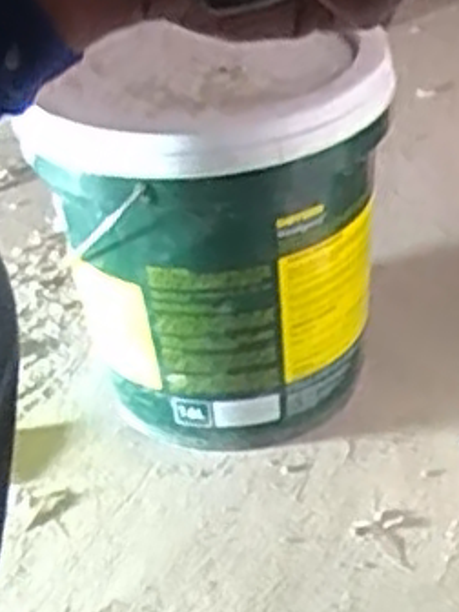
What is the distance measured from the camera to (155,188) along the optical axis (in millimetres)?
798

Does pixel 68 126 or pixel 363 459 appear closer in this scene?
pixel 68 126

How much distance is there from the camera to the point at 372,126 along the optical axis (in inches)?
33.54

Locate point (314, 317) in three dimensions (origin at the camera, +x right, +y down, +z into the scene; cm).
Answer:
(7.3, 1.1, 91.0)

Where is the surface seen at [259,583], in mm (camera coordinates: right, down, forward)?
(24, 225, 830)

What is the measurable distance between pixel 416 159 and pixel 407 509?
0.706 meters

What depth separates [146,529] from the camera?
90.3 cm

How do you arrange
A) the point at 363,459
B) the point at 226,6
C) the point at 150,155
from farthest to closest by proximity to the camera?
1. the point at 363,459
2. the point at 150,155
3. the point at 226,6

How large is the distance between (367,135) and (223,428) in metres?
0.291

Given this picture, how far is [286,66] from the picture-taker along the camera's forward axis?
0.894 metres

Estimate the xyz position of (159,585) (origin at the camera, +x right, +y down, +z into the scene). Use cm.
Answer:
(-5.8, 23.0, 84.4)

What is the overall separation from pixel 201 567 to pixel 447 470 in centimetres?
24.4

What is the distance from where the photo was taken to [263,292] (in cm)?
87.1

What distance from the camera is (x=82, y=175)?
81.3 centimetres

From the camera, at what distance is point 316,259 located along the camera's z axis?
2.889ft

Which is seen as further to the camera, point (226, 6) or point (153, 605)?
point (153, 605)

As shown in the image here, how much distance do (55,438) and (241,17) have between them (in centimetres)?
74.5

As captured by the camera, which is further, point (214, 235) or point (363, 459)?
point (363, 459)

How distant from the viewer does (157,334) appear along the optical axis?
35.64 inches

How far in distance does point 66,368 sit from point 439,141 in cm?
67.9

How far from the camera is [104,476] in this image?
38.08 inches

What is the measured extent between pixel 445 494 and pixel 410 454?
0.191 feet

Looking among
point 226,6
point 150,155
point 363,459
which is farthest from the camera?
point 363,459
